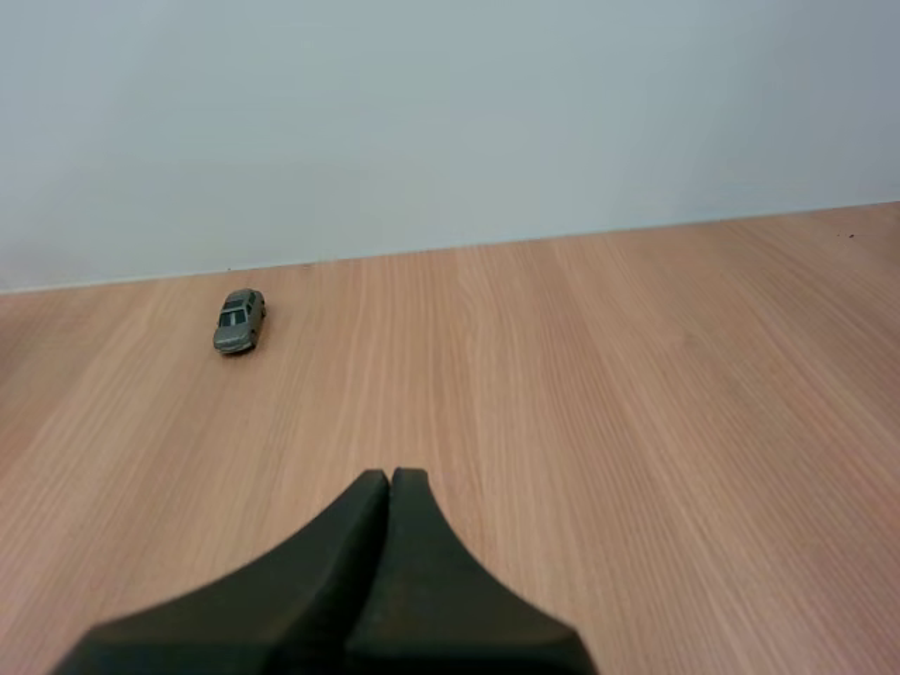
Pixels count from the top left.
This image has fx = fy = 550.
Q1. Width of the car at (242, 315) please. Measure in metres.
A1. Best guess: 0.029 m.

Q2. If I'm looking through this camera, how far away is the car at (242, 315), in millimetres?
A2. Roughly 385 mm.

